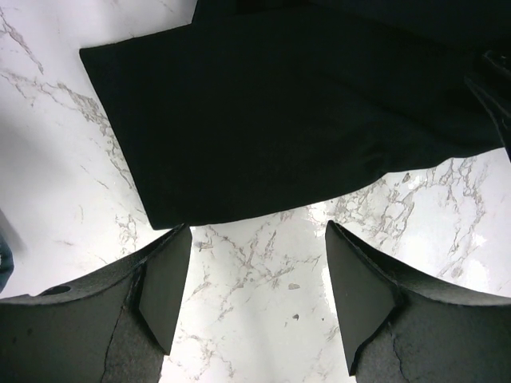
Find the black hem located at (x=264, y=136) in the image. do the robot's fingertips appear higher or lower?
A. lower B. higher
A.
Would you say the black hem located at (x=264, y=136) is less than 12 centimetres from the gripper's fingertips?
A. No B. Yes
B.
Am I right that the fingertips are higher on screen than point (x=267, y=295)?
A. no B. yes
B.
